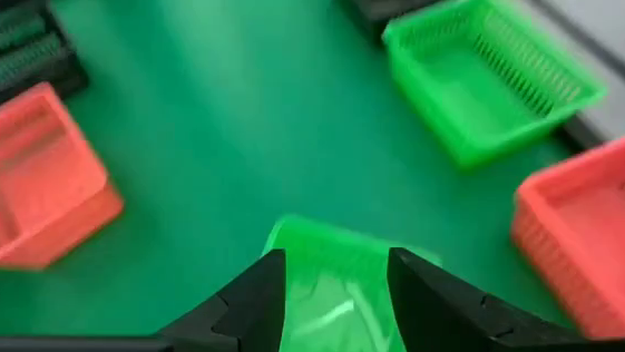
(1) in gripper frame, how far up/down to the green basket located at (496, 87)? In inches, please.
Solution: 1.5 in up
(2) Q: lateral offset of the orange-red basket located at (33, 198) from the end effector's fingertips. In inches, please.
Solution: 11.0 in to the left
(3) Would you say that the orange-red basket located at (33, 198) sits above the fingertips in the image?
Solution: yes
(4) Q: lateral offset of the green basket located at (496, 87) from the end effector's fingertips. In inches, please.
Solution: 6.9 in to the right
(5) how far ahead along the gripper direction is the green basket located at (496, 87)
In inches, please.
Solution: 10.5 in
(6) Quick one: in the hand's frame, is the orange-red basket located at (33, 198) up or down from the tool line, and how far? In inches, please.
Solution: 2.7 in down
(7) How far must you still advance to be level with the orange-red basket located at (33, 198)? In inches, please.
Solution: 9.5 in
